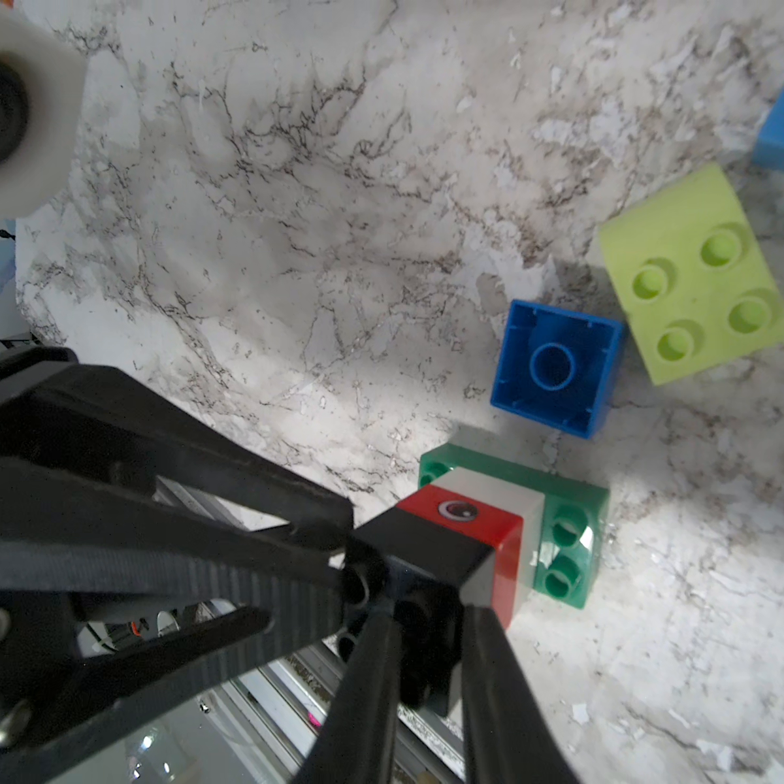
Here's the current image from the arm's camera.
1. For avoiding the lime brick seen at (688, 273), which lateral direction is correct for the gripper?
left
2. The dark blue square brick seen at (562, 347) left or right of gripper?
right
3. Would a 3.7 centimetres forward shift leave the gripper's fingertips beyond the dark blue square brick seen at (562, 347)? (Y/N)
N.
